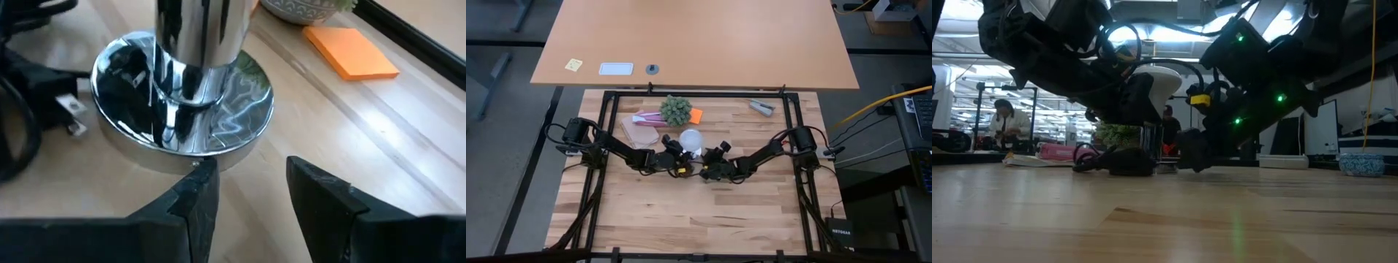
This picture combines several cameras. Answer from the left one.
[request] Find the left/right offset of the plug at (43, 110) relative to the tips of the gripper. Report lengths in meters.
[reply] 0.096 meters left
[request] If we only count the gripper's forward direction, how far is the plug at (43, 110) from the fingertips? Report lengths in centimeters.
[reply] 0.7 centimeters
